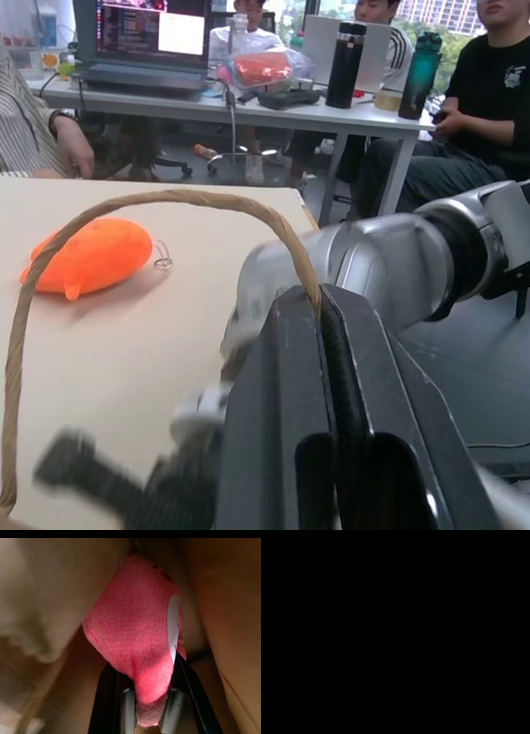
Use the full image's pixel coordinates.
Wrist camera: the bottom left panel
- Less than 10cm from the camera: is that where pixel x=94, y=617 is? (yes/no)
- Yes.
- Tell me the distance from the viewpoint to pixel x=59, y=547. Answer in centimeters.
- About 7.0cm.
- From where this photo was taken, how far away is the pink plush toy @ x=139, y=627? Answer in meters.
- About 0.061m.
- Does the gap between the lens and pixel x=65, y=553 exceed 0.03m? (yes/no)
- Yes.
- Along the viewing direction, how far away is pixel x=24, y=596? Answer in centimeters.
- About 6.9cm.
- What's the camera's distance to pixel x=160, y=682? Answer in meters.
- About 0.062m.
